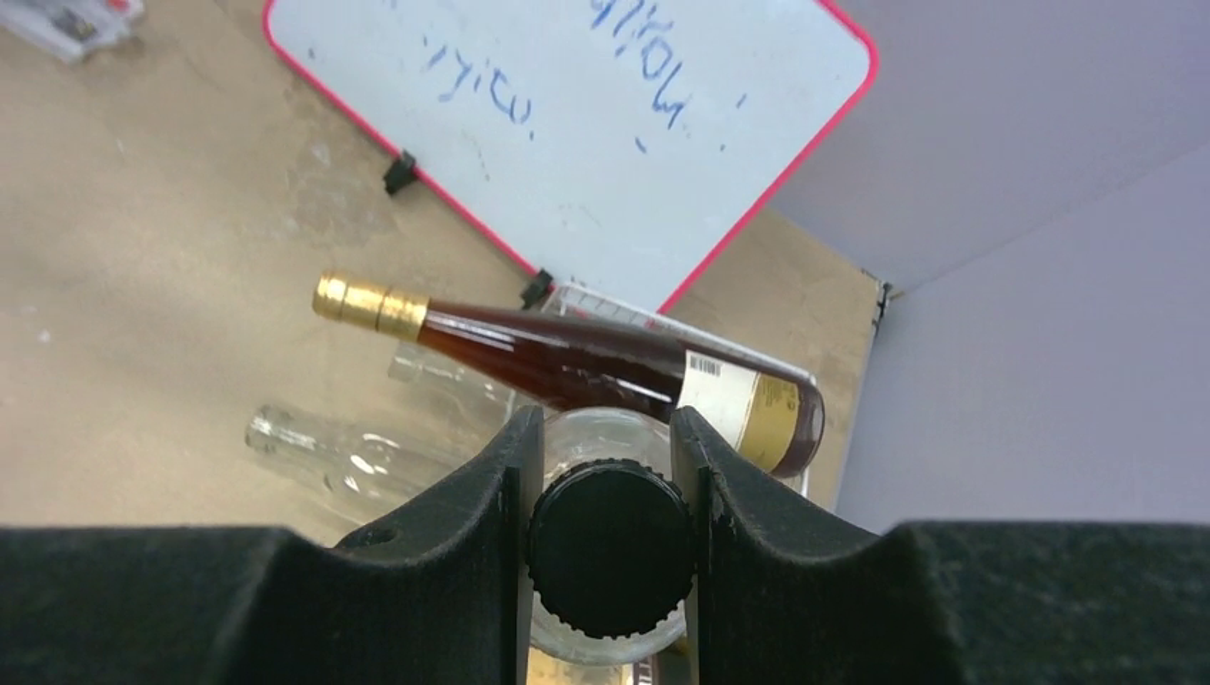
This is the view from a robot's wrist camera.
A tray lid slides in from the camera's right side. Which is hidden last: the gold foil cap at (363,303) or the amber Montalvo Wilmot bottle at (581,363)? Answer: The gold foil cap
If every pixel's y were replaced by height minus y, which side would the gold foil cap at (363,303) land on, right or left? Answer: Left
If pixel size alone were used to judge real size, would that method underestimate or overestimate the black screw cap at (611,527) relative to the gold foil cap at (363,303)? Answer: Overestimate
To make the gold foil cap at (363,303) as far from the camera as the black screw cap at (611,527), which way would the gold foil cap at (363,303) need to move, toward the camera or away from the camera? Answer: Toward the camera
